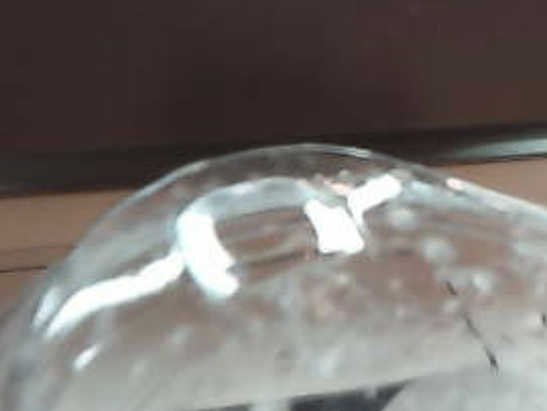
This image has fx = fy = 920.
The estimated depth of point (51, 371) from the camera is 26.7 centimetres.
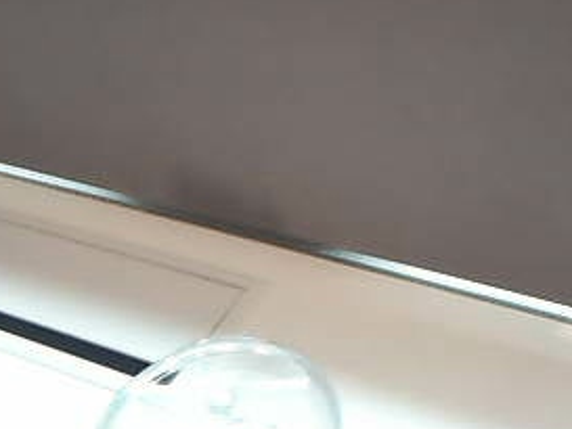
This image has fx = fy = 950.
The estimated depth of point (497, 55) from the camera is 48.9 centimetres.
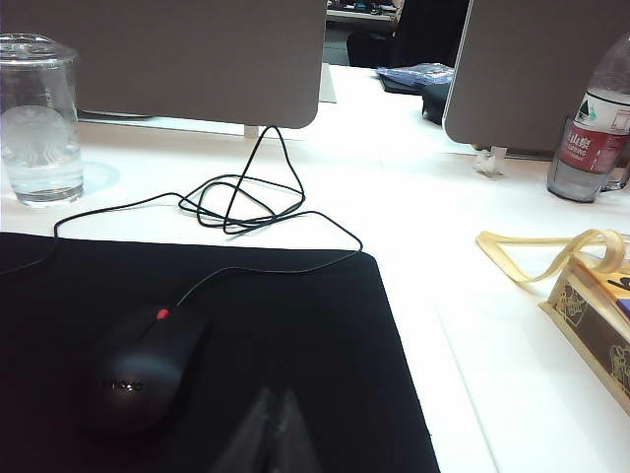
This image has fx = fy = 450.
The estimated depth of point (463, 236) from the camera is 49.3 centimetres.
